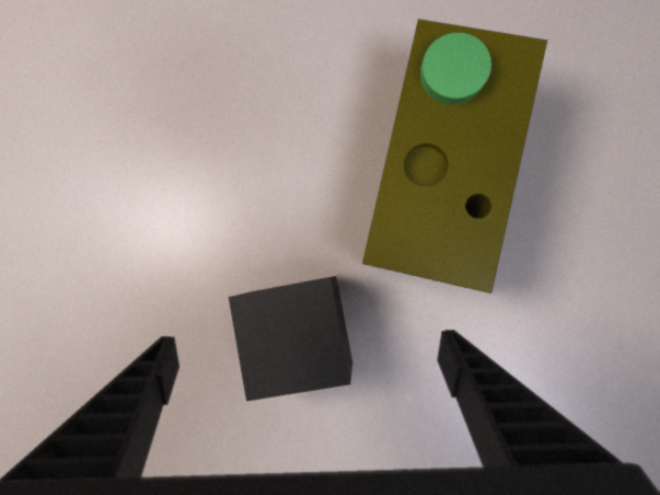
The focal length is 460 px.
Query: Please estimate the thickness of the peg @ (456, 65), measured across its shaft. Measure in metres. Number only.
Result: 0.03
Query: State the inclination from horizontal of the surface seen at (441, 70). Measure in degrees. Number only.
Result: 0
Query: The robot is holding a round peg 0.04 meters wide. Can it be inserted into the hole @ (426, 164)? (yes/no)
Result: No
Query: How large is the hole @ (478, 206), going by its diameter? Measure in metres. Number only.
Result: 0.01
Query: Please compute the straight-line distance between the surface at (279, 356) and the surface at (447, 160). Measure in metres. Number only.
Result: 0.12
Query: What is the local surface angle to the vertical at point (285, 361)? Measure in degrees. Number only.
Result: 90
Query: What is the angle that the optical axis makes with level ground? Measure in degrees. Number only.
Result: 85
